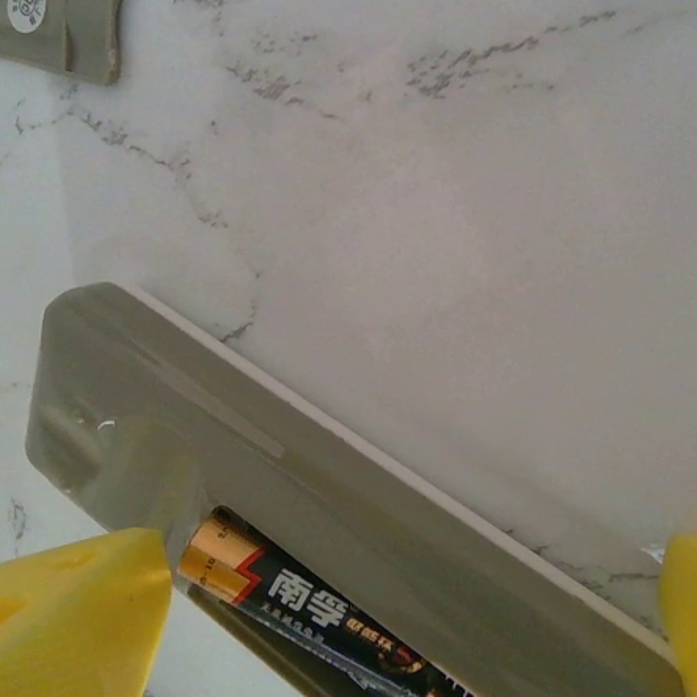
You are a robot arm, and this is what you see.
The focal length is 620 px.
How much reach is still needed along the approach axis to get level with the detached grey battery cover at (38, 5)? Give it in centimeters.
around 6.8 cm

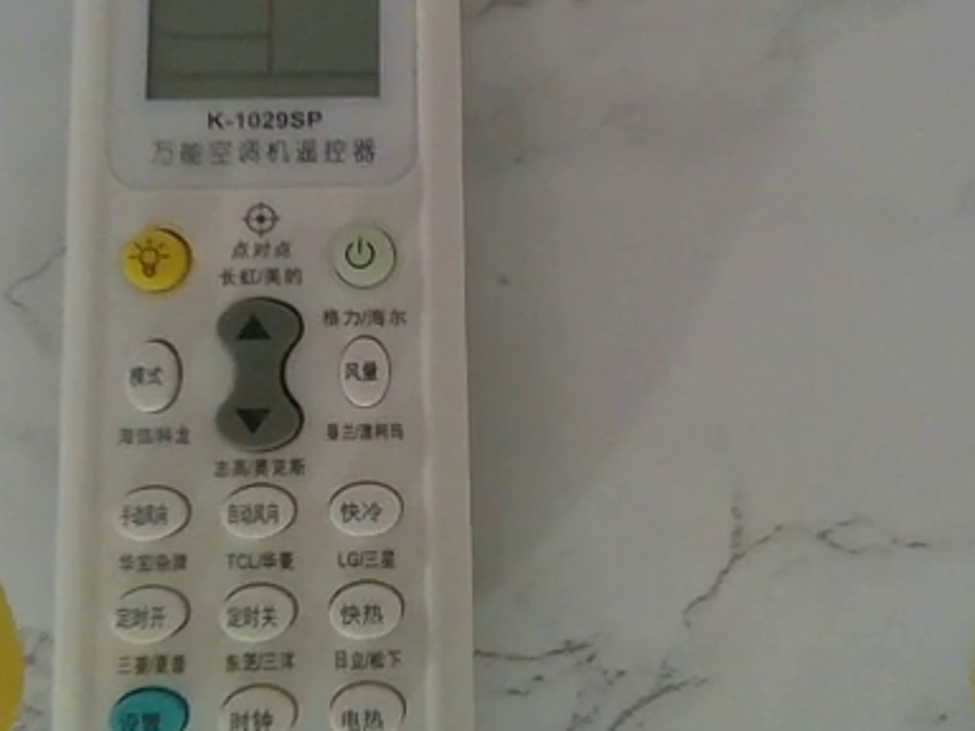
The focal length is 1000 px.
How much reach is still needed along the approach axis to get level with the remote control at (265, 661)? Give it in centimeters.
around 1.5 cm

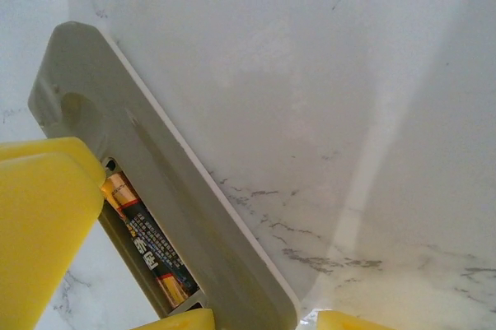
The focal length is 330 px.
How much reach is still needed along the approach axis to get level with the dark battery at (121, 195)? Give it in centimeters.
around 2.3 cm

